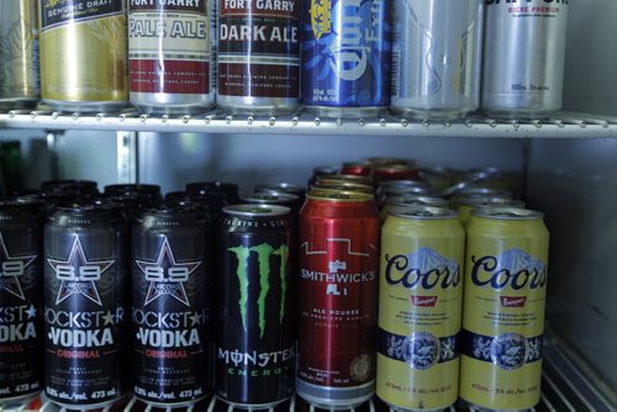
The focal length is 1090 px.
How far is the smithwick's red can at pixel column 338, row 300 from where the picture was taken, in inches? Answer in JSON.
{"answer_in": 32.8}

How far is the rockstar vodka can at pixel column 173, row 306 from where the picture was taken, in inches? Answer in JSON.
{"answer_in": 32.5}

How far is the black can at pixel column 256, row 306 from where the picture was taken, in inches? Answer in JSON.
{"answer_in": 32.6}

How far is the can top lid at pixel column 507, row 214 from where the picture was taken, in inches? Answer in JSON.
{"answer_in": 32.8}

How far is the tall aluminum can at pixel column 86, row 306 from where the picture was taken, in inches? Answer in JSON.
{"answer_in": 32.5}

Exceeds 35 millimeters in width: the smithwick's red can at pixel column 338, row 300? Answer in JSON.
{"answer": true}

